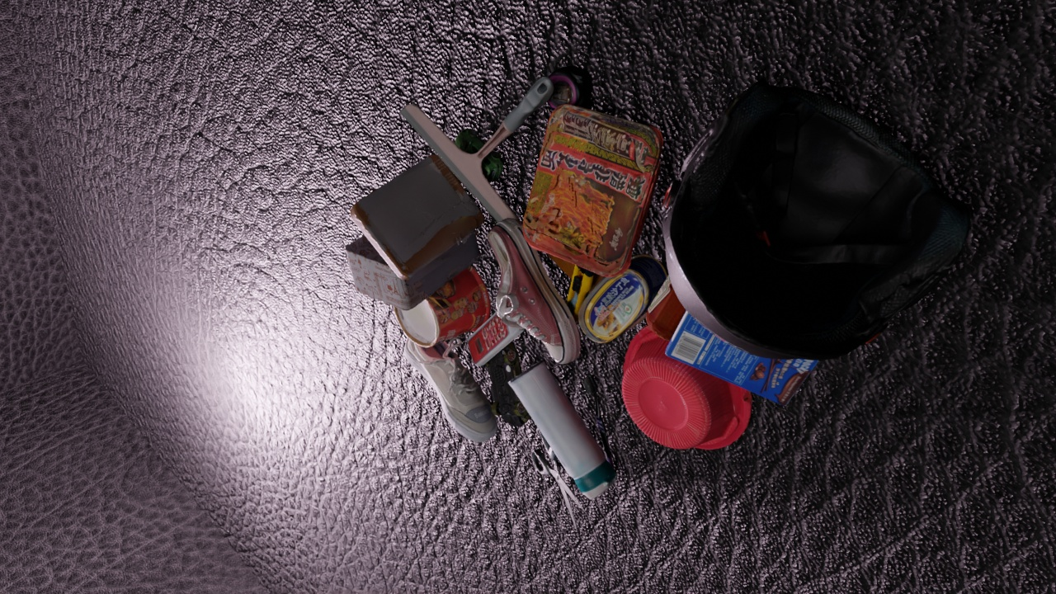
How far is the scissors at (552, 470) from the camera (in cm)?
123.9
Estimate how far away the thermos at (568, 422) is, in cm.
118.4
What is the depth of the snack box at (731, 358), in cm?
90.1
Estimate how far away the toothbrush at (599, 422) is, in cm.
116.8
